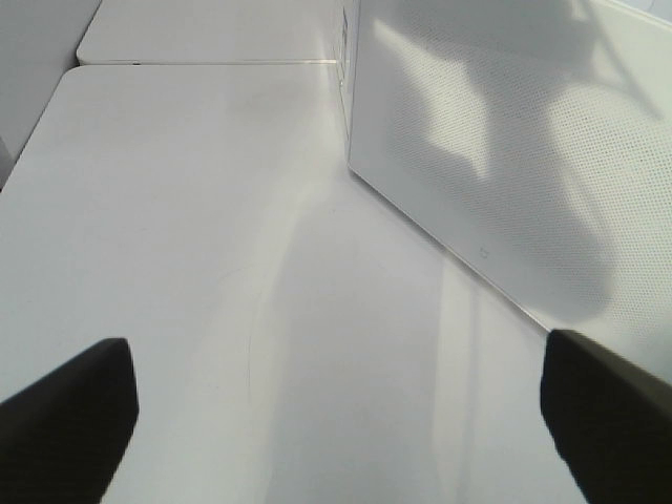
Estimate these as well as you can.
The distance between the lens and the spot at pixel (x=265, y=375) is 390 millimetres.
The distance from the camera to the spot at pixel (x=192, y=404) is 373 millimetres.
In this image, the depth of the spot at pixel (x=466, y=487) is roughly 341 millimetres.
The distance from the camera to the spot at pixel (x=606, y=270) comes out to 343 millimetres.
The spot at pixel (x=476, y=82) sits 358 millimetres from the camera.
The camera is separated from the spot at pixel (x=447, y=449) by 357 millimetres.
